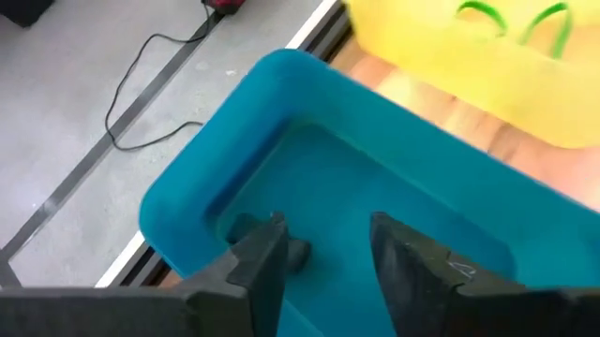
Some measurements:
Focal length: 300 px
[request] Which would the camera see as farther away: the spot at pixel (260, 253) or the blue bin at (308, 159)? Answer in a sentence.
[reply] Given the spot at pixel (260, 253) and the blue bin at (308, 159), the farther one from the lens is the blue bin at (308, 159).
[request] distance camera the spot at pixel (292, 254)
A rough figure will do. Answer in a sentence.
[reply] In this image, the depth of the spot at pixel (292, 254) is roughly 18cm.
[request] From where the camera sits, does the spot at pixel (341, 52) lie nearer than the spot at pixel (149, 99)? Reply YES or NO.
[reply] YES
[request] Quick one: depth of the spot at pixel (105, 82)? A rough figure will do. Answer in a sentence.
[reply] In this image, the depth of the spot at pixel (105, 82) is roughly 147cm.
